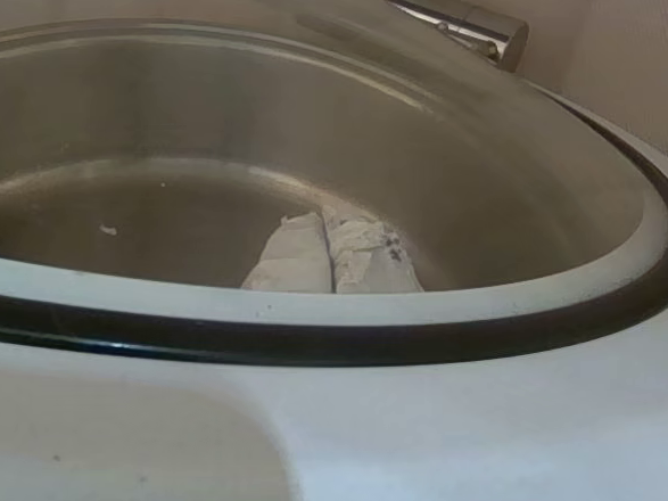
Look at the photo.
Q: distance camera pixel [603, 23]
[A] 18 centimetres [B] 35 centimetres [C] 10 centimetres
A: B
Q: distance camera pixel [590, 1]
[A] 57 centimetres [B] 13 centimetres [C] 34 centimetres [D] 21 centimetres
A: C
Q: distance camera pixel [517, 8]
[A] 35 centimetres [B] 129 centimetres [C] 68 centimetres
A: A
